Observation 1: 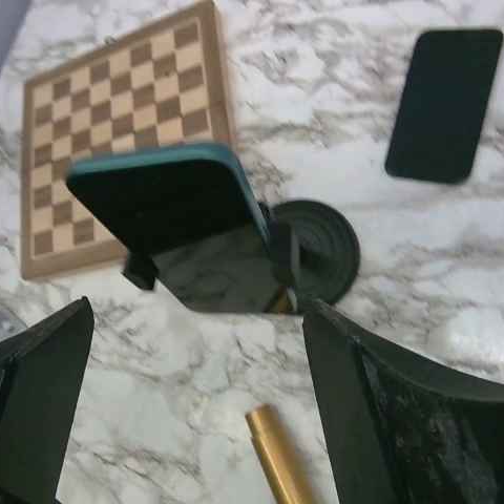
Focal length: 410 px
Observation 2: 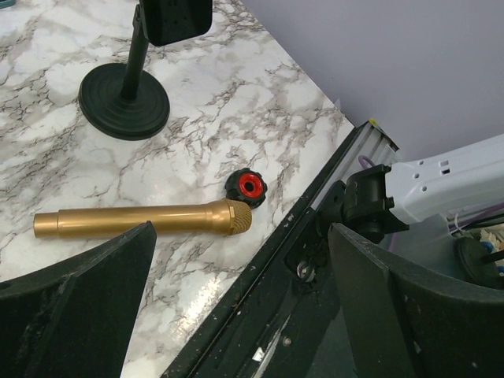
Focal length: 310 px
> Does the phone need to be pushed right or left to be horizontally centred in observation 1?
Left
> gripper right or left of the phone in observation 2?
Right
